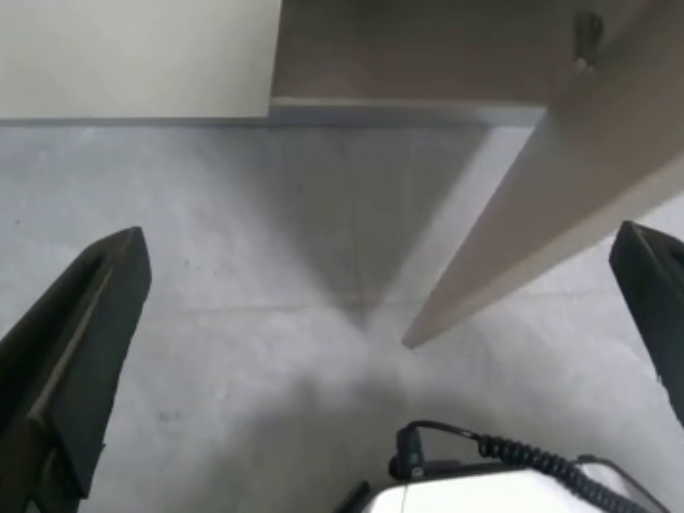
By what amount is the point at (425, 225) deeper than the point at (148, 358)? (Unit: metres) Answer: 0.123
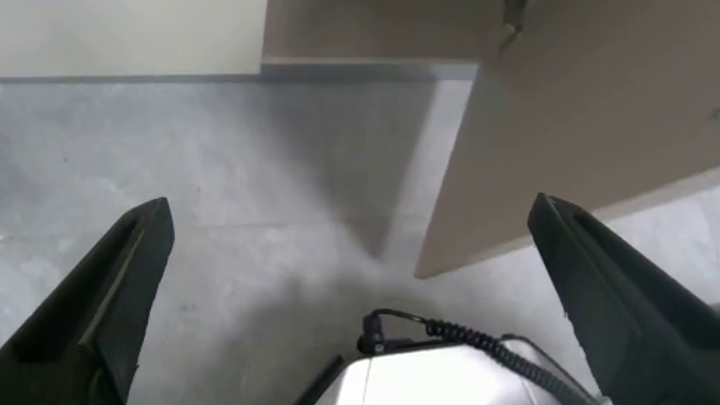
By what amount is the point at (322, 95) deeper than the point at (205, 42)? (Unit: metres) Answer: 0.251
